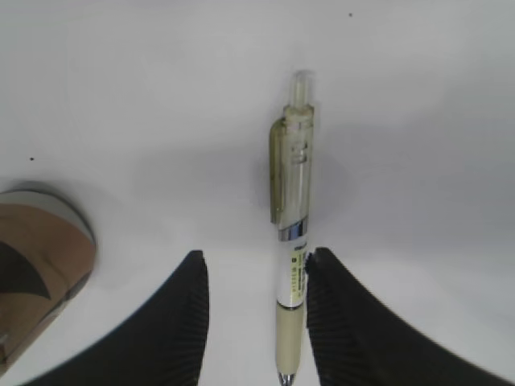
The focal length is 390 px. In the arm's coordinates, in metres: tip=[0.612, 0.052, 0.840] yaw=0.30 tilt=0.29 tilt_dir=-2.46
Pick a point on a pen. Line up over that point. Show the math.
Pen: pixel (292, 130)
Going straight down, the gripper lands at: (277, 200)
Offset right in the picture ≈ 0.004 m
Offset up in the picture ≈ 0.028 m
Picture right, in the arm's axes = (cos(yaw), sin(yaw)) = (cos(0.30), sin(0.30)) = (0.955, 0.296)
Picture up, in the arm's axes = (-sin(yaw), cos(yaw)) = (-0.296, 0.955)
Move = offset right × picture right + offset up × picture up = 0.004 × (0.955, 0.296) + 0.028 × (-0.296, 0.955) = (-0.004, 0.028) m
Goal = tip + move = (0.612, 0.052) + (-0.004, 0.028) = (0.608, 0.080) m
Distance to move = √((-0.004)² + 0.028²) = 0.028 m
Already lined up (within 0.02 m)? 0.028 ≥ 0.02, so no
